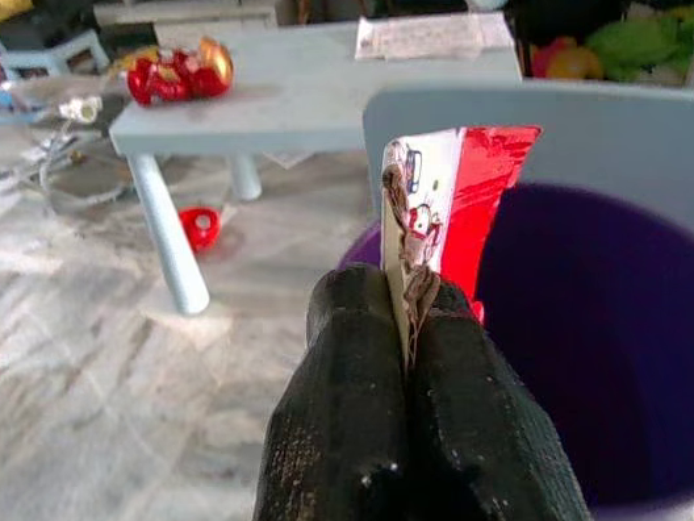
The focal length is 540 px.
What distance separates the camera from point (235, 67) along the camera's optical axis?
3.623 feet

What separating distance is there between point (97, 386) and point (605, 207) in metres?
1.05

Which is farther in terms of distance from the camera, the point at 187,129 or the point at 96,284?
the point at 96,284

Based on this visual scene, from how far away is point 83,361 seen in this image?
1.17 metres

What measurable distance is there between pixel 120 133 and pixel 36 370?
22.93 inches

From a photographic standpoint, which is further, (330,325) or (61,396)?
(61,396)

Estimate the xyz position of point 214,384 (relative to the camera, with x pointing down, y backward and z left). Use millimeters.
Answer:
(253, -1090, 269)

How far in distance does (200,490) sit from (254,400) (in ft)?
0.61

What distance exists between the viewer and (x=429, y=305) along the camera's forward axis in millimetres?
74

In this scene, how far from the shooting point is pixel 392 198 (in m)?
0.09

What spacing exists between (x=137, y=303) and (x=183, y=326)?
0.16 m

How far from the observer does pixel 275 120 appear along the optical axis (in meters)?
0.91

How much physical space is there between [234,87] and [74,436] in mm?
745

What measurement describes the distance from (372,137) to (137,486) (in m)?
0.77

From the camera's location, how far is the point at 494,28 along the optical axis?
1.11 meters

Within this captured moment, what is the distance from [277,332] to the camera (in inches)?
46.04

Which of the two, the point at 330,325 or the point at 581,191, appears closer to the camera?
the point at 330,325

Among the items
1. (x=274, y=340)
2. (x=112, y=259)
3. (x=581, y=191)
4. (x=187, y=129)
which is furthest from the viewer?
(x=112, y=259)

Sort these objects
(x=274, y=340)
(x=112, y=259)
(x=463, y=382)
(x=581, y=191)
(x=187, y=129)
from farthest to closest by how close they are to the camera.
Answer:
(x=112, y=259) > (x=274, y=340) > (x=187, y=129) > (x=581, y=191) > (x=463, y=382)

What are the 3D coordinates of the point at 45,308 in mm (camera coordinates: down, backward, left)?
(117, -1303, 738)

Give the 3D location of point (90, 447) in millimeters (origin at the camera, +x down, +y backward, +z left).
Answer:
(356, -1018, 488)

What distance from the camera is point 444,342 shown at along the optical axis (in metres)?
0.07

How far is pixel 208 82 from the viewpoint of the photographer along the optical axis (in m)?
0.96
